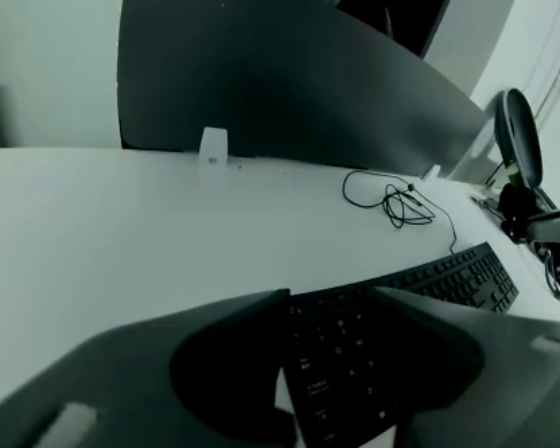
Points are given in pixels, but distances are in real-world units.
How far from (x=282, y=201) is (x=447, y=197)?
19.49 inches

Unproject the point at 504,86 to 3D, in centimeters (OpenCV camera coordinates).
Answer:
(81.8, -49.7, 35.2)

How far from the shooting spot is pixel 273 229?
0.815 ft

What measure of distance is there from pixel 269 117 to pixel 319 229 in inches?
7.02

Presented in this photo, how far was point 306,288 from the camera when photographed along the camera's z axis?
204 millimetres

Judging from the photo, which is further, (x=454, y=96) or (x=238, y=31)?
(x=454, y=96)

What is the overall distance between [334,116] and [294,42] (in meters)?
0.13

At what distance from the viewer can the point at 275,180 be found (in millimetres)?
314

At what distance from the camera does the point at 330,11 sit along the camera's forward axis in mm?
166

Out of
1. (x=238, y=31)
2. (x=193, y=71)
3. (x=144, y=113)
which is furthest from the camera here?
(x=144, y=113)

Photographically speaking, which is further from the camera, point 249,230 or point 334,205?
point 334,205

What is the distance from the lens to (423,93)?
26.7 cm

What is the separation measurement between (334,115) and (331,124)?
0.057ft

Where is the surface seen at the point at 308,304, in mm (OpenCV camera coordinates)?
(19, 59, 144)

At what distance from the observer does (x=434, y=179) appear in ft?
1.67

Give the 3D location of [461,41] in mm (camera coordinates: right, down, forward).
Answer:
(541, -570, 309)

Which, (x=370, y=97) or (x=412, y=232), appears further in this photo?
(x=412, y=232)

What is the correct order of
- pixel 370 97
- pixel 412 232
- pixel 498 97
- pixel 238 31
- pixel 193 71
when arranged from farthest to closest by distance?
pixel 498 97, pixel 412 232, pixel 370 97, pixel 193 71, pixel 238 31

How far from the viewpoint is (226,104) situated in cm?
25.0

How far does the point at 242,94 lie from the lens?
0.24 metres

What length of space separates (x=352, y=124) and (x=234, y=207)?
0.784 feet

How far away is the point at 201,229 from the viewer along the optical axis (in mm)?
226

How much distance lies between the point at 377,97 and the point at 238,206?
0.28m
